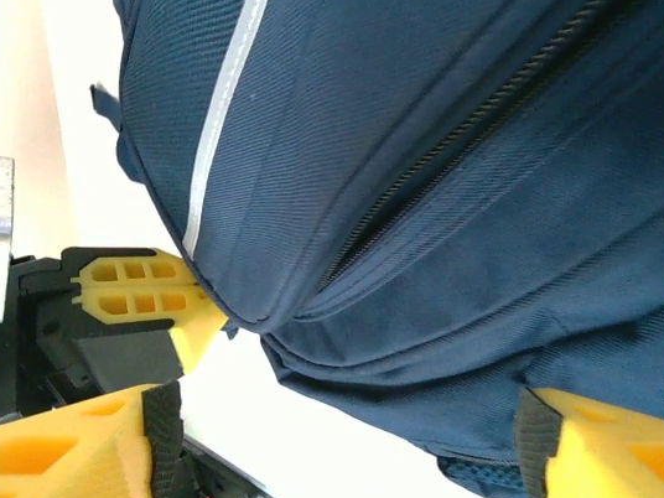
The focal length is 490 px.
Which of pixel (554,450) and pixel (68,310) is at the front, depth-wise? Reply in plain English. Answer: Of pixel (554,450) and pixel (68,310), the shallower in depth is pixel (554,450).
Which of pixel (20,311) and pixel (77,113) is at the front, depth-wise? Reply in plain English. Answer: Of pixel (20,311) and pixel (77,113), the shallower in depth is pixel (20,311).
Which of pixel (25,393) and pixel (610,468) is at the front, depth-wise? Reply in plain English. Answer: Of pixel (25,393) and pixel (610,468), the shallower in depth is pixel (610,468).
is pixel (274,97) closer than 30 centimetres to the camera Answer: Yes.
